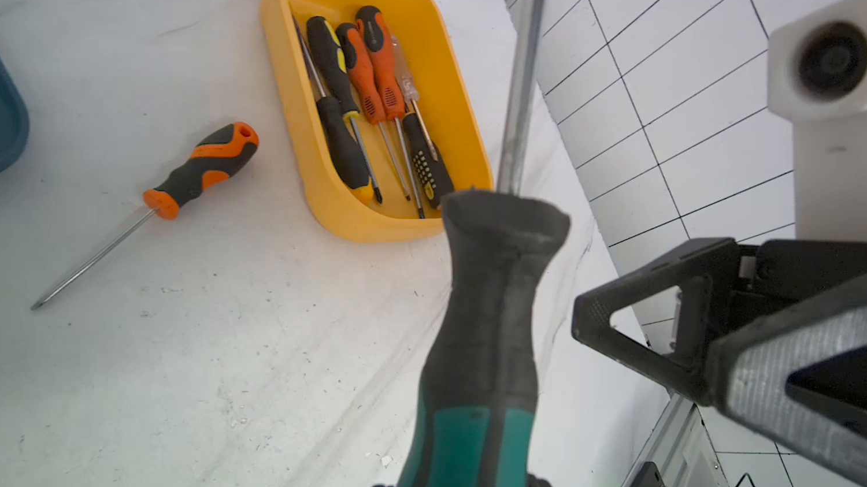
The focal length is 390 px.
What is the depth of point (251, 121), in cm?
29.1
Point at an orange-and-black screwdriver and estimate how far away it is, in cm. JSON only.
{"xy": [356, 56], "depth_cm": 33.9}
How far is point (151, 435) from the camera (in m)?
0.207
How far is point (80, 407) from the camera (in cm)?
19.3
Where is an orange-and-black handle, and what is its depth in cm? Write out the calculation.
Pixel: (221, 153)
Endpoints: (156, 210), (252, 128)
Apparent span = √((252 − 156)² + (210 − 128)²) = 126 px
Actual span ≈ 7.9 cm
Distance = focal length × actual span / apparent span = 390 × 7.9 / 126 = 24.5 cm
